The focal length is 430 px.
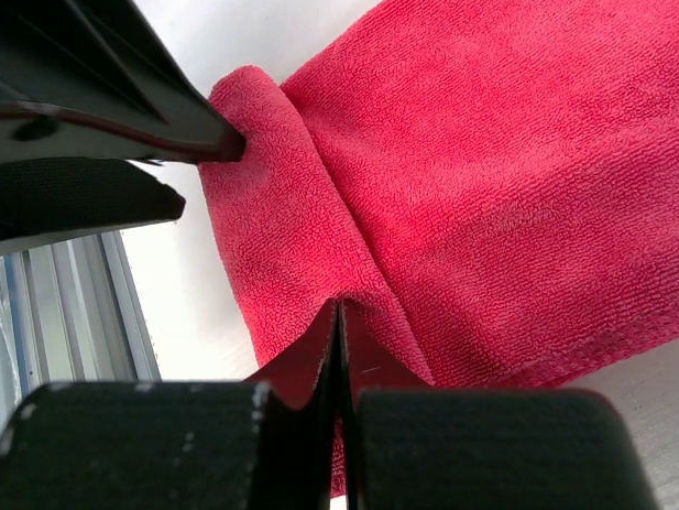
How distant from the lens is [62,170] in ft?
0.508

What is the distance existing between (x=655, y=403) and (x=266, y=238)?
13.0cm

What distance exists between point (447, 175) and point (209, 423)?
126mm

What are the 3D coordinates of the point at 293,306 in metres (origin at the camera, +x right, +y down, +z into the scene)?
(-0.016, 0.018, 0.153)

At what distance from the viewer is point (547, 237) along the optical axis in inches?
5.10

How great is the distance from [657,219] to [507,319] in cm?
4.9

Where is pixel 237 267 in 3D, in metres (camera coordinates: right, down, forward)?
(-0.039, 0.004, 0.165)

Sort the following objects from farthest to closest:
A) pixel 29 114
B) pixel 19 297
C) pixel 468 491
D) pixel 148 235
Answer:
1. pixel 19 297
2. pixel 148 235
3. pixel 29 114
4. pixel 468 491

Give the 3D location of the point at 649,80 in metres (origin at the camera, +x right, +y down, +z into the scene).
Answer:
(0.090, -0.050, 0.125)

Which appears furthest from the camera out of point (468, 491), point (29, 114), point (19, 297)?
point (19, 297)

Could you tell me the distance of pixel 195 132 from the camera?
0.142m

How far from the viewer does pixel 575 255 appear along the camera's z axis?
12.6 centimetres

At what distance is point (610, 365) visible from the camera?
125 mm

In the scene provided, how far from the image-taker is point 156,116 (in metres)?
0.131

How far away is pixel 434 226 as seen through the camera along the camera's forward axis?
0.142 metres

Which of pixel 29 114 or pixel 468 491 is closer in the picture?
pixel 468 491

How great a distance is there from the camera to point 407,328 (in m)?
0.139

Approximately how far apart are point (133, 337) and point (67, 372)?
0.129 feet

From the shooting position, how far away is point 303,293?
152 millimetres

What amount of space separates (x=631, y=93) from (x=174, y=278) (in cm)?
20.2

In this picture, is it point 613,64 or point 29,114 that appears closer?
point 29,114

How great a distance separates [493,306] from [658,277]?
0.044 meters
